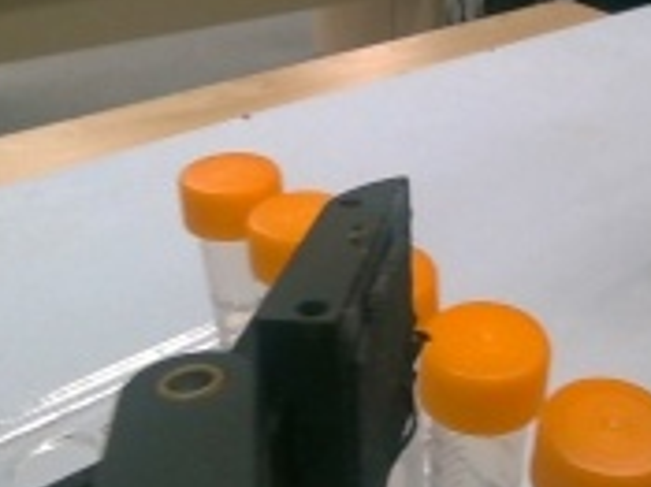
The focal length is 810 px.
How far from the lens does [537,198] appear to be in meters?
0.395

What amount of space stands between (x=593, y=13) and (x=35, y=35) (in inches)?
44.86

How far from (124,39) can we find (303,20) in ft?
3.971

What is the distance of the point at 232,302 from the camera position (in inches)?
7.19

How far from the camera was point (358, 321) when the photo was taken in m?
0.078

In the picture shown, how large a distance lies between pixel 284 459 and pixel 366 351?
1.3 cm

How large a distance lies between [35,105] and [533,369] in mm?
2281

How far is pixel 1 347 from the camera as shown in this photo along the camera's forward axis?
1.057 ft

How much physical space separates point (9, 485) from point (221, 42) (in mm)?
2546

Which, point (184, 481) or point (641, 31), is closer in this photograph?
point (184, 481)

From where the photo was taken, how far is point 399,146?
0.449m

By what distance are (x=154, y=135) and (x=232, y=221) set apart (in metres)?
0.359

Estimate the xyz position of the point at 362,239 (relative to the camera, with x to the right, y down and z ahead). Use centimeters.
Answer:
(0.4, 0.0, 9.1)

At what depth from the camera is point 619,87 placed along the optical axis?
0.514 metres

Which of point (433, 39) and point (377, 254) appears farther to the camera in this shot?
point (433, 39)

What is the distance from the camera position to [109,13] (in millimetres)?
1598

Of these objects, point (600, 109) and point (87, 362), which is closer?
point (87, 362)

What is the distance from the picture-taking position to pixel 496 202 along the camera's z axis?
395 mm

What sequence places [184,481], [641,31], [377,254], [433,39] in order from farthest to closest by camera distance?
[433,39] > [641,31] > [377,254] > [184,481]

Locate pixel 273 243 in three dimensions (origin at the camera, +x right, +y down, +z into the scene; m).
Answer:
(-0.009, 0.000, 0.153)

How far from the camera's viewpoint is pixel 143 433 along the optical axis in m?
0.068

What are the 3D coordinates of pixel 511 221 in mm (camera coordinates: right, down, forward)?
(89, -11, 378)

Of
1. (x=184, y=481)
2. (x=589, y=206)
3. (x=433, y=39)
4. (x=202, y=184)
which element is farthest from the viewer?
(x=433, y=39)
